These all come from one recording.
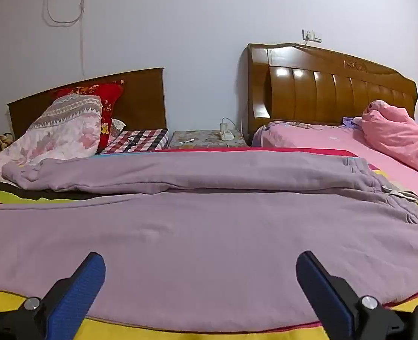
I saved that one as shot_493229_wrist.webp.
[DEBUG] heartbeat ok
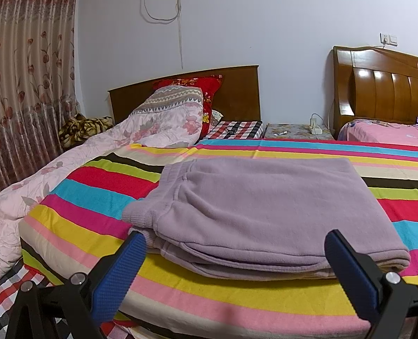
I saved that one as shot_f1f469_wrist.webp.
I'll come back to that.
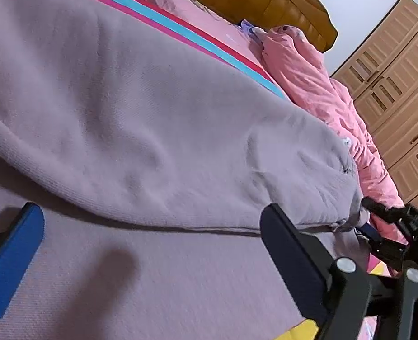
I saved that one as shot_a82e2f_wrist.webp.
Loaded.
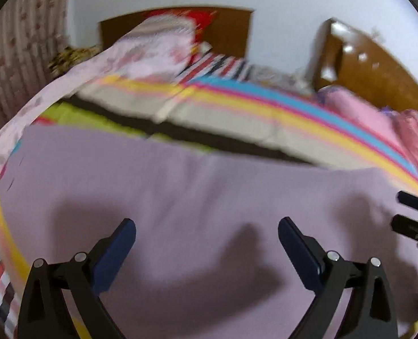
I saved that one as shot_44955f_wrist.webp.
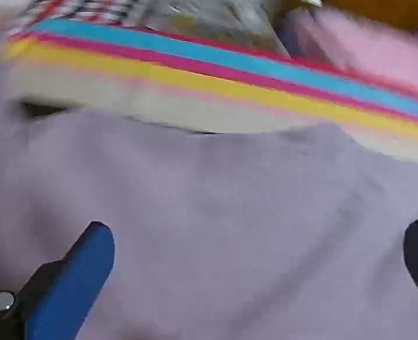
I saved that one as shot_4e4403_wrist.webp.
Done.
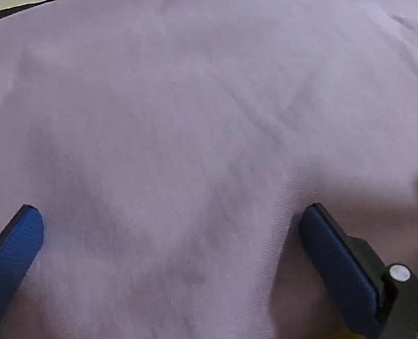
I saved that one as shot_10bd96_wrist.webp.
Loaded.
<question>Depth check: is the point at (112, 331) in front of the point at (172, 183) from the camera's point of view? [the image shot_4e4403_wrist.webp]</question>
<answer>Yep</answer>
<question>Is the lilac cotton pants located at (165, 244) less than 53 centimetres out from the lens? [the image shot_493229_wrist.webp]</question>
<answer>Yep</answer>
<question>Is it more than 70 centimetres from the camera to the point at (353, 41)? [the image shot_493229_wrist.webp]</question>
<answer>Yep</answer>
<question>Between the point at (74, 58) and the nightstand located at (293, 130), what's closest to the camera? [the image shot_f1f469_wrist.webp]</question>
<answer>The nightstand located at (293, 130)</answer>
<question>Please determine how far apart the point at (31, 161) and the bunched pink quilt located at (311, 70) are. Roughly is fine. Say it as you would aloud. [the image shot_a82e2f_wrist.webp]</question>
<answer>One hundred twenty-eight centimetres</answer>
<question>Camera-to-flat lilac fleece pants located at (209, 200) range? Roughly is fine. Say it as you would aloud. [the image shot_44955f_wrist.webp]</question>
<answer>Fifteen centimetres</answer>
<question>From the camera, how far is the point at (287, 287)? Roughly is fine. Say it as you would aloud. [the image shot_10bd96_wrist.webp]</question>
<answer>Eleven centimetres</answer>
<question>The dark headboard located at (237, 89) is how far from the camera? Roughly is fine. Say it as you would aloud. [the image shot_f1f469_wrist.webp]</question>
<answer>One hundred sixty centimetres</answer>
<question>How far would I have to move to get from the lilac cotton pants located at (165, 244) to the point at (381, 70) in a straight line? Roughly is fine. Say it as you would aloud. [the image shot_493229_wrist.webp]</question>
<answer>Two hundred twenty-four centimetres</answer>
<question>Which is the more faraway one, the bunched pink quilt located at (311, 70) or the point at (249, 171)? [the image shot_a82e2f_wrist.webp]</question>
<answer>The bunched pink quilt located at (311, 70)</answer>
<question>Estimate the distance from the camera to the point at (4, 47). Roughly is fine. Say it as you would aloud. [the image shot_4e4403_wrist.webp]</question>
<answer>Thirty-eight centimetres</answer>
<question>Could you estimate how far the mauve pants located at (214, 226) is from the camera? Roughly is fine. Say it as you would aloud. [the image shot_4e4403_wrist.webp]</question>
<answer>Twenty-five centimetres</answer>
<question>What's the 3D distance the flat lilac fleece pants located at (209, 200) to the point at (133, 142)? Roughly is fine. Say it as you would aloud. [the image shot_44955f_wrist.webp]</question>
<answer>Ten centimetres</answer>
